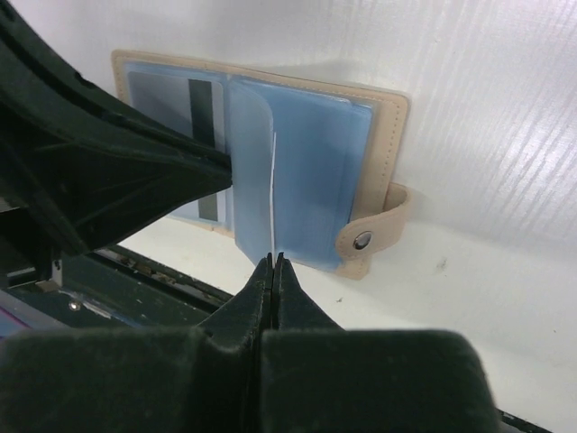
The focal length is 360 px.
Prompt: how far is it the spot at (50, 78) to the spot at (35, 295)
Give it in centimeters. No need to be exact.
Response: 36 centimetres

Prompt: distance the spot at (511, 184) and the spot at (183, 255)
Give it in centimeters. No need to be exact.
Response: 21 centimetres

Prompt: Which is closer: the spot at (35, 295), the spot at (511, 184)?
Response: The spot at (511, 184)

